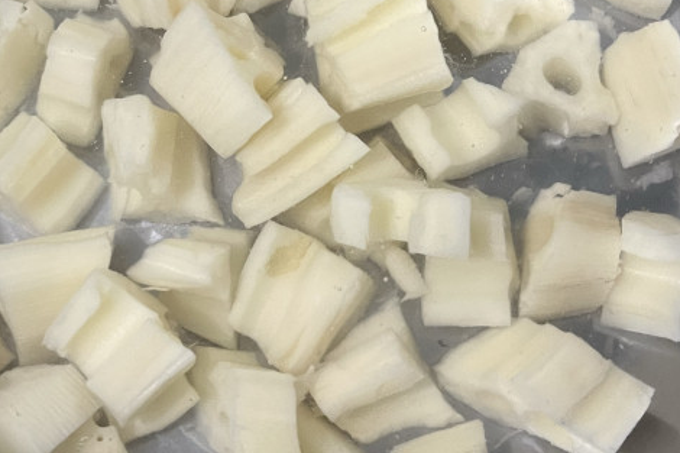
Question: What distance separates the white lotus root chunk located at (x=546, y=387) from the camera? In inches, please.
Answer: Approximately 12.6 inches.

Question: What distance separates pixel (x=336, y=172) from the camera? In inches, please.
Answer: Approximately 13.2 inches.

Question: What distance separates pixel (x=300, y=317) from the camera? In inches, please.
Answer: Approximately 12.8 inches.

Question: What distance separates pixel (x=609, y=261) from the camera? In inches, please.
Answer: Approximately 13.3 inches.

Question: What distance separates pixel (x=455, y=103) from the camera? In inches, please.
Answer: Approximately 13.6 inches.

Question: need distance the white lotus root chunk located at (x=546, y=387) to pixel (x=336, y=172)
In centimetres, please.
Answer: Approximately 6.5 centimetres.

